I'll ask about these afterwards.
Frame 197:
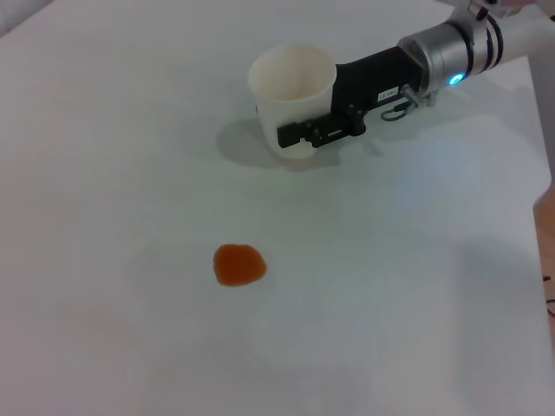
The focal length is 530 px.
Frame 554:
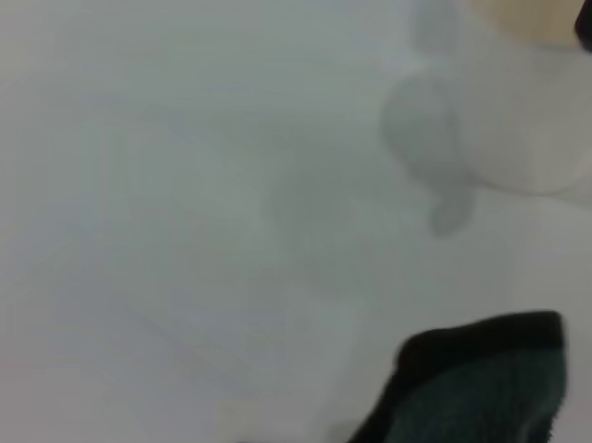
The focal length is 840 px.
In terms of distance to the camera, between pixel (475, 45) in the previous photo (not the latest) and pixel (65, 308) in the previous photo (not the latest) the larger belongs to pixel (475, 45) in the previous photo (not the latest).
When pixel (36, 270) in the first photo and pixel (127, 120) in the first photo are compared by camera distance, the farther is pixel (127, 120) in the first photo.
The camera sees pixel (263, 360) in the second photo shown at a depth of 29.3cm.
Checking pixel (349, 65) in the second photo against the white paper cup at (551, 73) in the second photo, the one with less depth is the white paper cup at (551, 73) in the second photo.
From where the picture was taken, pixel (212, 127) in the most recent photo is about 36.1cm away.
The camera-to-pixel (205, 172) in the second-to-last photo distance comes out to 46.4cm.
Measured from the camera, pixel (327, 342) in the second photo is 29.7cm away.
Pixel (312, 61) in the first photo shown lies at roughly 44.4cm from the camera.
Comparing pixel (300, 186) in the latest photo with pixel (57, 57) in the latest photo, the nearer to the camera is pixel (300, 186) in the latest photo.
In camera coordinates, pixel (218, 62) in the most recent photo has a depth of 38.6cm.
